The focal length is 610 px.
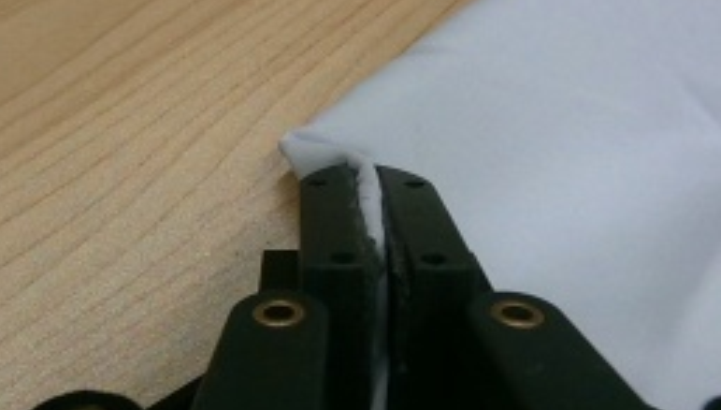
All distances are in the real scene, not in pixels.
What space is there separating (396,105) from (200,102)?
0.042 metres

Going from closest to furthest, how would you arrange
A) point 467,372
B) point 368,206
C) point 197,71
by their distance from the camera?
point 467,372, point 368,206, point 197,71

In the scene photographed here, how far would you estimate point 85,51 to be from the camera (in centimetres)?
12.9

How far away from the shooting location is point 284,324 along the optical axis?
0.070 m

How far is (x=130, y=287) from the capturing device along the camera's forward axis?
0.343ft

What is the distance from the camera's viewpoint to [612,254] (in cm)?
10.9

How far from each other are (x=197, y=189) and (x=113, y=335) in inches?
1.26

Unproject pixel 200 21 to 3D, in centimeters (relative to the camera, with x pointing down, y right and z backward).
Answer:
(-4.3, -3.7, -14.0)

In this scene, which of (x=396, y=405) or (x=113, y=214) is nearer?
(x=396, y=405)

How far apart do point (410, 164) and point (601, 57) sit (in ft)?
0.188

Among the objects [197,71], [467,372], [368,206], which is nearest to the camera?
[467,372]

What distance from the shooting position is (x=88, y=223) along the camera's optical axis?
0.109 m

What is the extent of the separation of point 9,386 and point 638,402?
9.0 cm

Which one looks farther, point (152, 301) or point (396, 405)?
point (152, 301)

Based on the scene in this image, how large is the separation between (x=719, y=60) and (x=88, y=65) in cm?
14.2

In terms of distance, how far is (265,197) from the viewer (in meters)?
0.119

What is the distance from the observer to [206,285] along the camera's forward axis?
0.352 ft

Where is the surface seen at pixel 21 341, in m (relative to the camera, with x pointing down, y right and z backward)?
(0.023, -0.057, -0.096)

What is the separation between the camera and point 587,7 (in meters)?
0.148

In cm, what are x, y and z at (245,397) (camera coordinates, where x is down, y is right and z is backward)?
(1.9, -1.1, -5.8)

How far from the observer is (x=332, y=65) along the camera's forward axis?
0.139m

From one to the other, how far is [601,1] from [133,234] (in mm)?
119

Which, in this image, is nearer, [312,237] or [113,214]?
[312,237]
